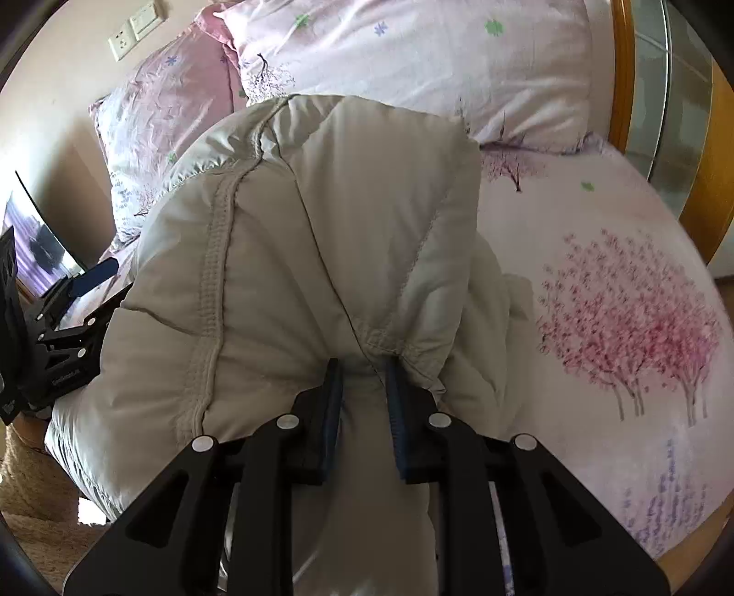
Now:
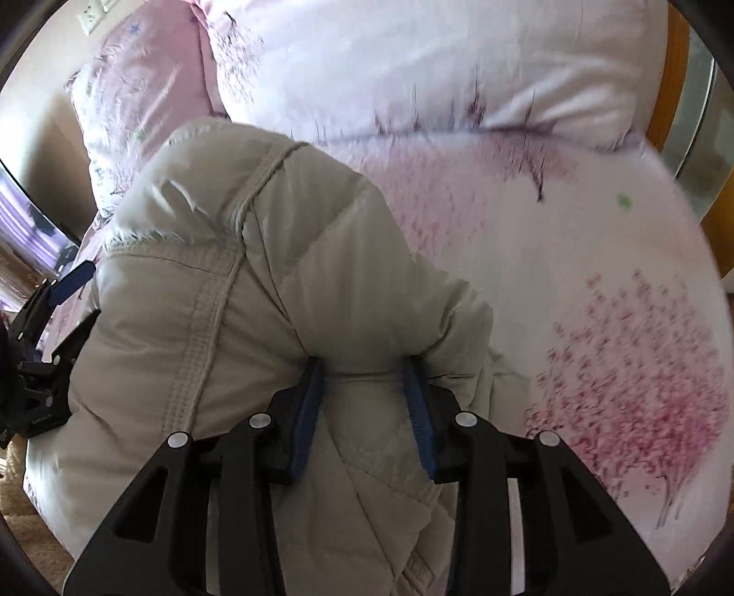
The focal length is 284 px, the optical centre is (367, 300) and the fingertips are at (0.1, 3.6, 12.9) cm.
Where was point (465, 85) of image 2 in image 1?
[452, 114]
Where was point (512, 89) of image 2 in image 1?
[488, 113]
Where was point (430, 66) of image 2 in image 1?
[426, 101]
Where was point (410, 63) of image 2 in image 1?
[412, 100]
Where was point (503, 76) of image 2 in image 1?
[480, 104]
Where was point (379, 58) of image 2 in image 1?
[388, 96]
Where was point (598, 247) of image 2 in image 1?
[569, 217]
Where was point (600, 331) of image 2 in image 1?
[581, 268]
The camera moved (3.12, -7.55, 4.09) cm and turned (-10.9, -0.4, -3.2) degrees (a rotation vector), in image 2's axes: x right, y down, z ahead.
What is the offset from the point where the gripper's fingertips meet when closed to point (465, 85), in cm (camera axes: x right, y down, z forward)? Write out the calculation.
Same point in image 1: (452, 114)
Lens distortion: noticeable, but triangulation still works here
With the camera's turn undone = (452, 114) rotated by (10.9, 0.4, 3.2) degrees = (482, 30)
Disparity in y = 30 - 85 = -55 px
Pixels from centre = 30 - 300 = -270 px
Depth = (focal length * move down - pixels from centre * move ahead) / disparity = (284 * (-7.55) - (-270) * 4.09) / (-55) = (-2144.2 - (-1104.3)) / (-55) = -1039.9 / (-55) = 18.9 cm
Right of the camera ≈ 8.8 cm
Down from the camera ≈ -19.3 cm
From the fingertips = (right, down, depth) - fingertips = (8.8, -19.3, 18.9) - (0.1, 3.6, 12.9) = (8.7, -22.9, 6.0) cm
Between the fingers? no
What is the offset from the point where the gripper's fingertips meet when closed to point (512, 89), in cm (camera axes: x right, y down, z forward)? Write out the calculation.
Same point in image 1: (488, 113)
Lens distortion: noticeable, but triangulation still works here
With the camera's turn undone = (488, 113) rotated by (10.9, 0.4, 3.2) degrees = (524, 31)
Disparity in y = 31 - 89 = -58 px
Pixels from centre = 31 - 300 = -269 px
Depth = (focal length * move down - pixels from centre * move ahead) / disparity = (284 * (-7.55) - (-269) * 4.09) / (-58) = (-2144.2 - (-1100.21)) / (-58) = -1043.99 / (-58) = 18.0 cm
Right of the camera ≈ 13.3 cm
Down from the camera ≈ -19.4 cm
From the fingertips = (right, down, depth) - fingertips = (13.3, -19.4, 18.0) - (0.1, 3.6, 12.9) = (13.2, -23.0, 5.1) cm
Between the fingers? no
